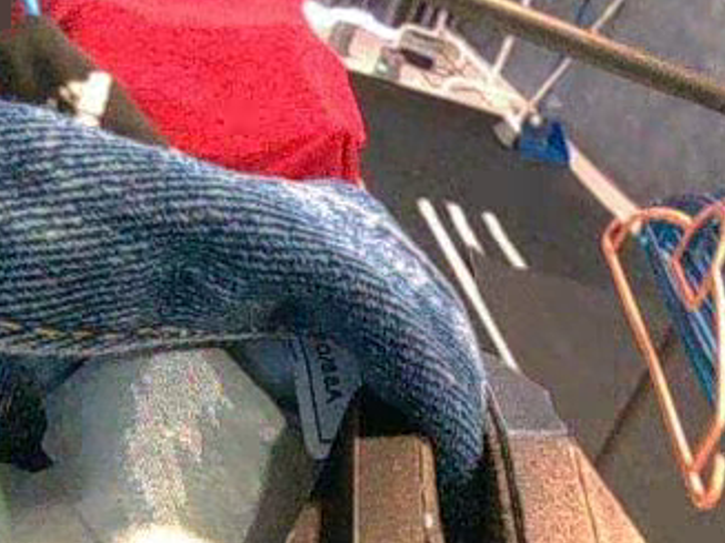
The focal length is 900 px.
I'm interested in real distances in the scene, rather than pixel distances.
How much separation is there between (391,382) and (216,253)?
20 mm

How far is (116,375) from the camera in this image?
9.2 centimetres

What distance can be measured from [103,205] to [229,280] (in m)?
0.013

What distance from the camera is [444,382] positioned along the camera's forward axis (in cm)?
8.1

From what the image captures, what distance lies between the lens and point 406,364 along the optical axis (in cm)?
8.1

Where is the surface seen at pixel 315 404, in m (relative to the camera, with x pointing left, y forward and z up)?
(0.005, 0.094, -0.014)

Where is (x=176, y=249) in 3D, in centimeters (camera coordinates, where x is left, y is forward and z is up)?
(1.6, 7.9, 0.2)

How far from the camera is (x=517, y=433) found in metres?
0.080

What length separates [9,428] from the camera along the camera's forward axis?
94mm

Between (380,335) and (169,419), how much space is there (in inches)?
1.01

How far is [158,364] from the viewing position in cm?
9.4

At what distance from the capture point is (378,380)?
0.272ft

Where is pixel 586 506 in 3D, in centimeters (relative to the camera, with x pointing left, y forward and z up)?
(-1.9, 7.5, -2.0)

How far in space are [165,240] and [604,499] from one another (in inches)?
1.72

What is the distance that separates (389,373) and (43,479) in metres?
0.038

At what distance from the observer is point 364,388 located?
85 millimetres

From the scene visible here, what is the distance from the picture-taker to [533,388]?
90 mm
